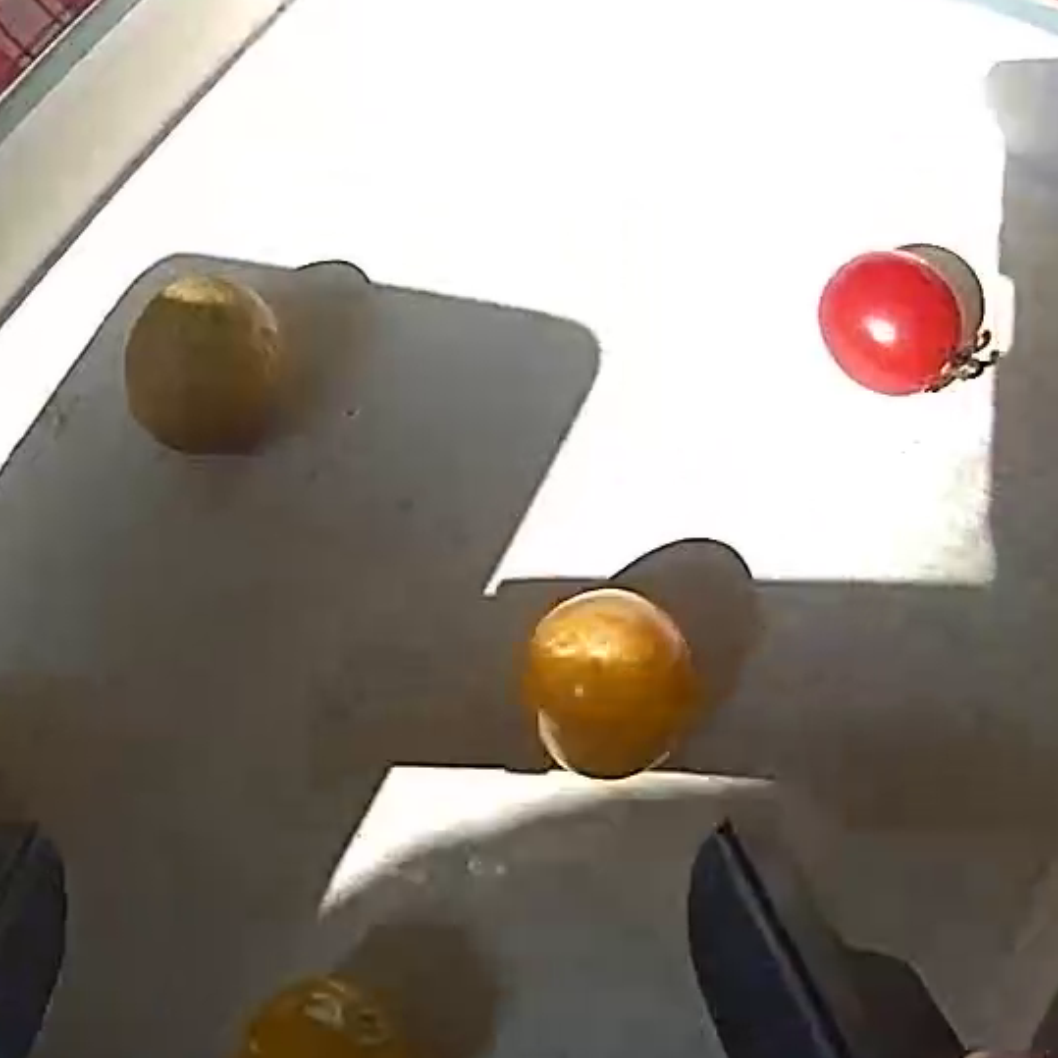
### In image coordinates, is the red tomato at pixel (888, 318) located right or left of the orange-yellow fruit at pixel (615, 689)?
right

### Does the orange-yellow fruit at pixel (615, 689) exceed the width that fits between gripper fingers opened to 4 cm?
no

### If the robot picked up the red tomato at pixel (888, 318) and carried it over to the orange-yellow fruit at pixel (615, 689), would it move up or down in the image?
down

